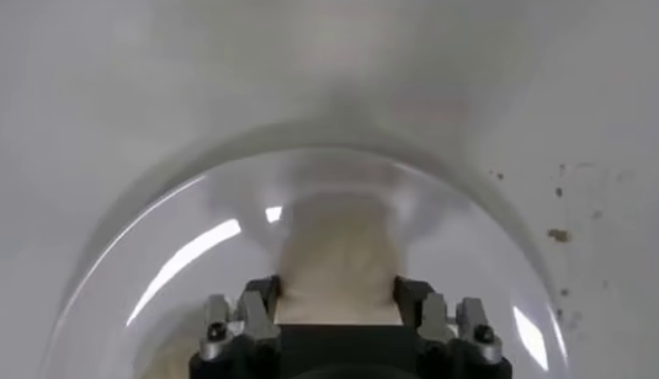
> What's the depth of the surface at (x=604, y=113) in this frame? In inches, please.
11.6
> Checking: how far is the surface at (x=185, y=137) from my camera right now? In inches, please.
10.3
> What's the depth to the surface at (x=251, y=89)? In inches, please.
10.5
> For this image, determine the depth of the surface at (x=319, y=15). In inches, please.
10.8
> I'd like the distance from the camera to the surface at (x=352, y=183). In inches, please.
10.3
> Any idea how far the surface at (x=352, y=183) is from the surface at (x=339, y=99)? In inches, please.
2.4
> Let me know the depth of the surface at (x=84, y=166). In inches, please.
10.1
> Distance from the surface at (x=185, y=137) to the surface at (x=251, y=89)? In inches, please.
2.1
